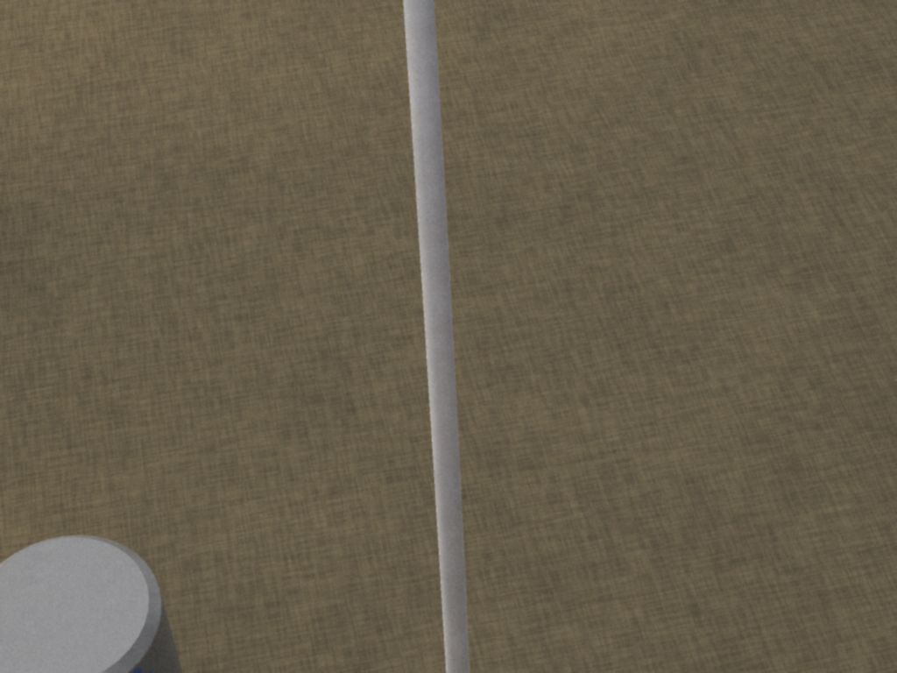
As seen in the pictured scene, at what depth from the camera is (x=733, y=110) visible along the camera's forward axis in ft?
3.237

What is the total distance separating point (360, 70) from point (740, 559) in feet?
1.308

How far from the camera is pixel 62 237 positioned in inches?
36.75

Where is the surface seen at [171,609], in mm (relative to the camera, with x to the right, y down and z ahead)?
(-125, 123, 772)

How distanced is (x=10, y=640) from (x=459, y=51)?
51.4 cm

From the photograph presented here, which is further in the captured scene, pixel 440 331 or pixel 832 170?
pixel 832 170

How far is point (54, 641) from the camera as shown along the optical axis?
63.5cm

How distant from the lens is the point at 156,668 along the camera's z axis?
0.649 m

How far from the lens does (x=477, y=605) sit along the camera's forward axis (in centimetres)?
76.9

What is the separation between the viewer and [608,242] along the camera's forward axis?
0.919m

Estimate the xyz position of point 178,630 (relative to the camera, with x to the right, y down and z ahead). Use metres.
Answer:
(-0.121, 0.131, 0.765)

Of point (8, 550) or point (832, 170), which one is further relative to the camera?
point (832, 170)

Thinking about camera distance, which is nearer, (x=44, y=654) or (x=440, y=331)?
(x=440, y=331)

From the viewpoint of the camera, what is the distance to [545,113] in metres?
0.990

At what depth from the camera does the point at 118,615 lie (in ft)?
2.104

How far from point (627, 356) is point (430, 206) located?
1.503ft

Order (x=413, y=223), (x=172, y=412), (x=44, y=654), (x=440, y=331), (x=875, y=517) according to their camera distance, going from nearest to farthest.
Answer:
(x=440, y=331) < (x=44, y=654) < (x=875, y=517) < (x=172, y=412) < (x=413, y=223)

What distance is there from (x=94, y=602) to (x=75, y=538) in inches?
1.24

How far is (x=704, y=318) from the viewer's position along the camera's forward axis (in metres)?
0.880

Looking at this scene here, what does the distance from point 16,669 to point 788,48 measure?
610 millimetres

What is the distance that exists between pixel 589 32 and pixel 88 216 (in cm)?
32.2

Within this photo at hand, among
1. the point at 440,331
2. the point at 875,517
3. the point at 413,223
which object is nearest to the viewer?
the point at 440,331

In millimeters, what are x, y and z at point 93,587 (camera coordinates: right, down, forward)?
(-135, 95, 650)
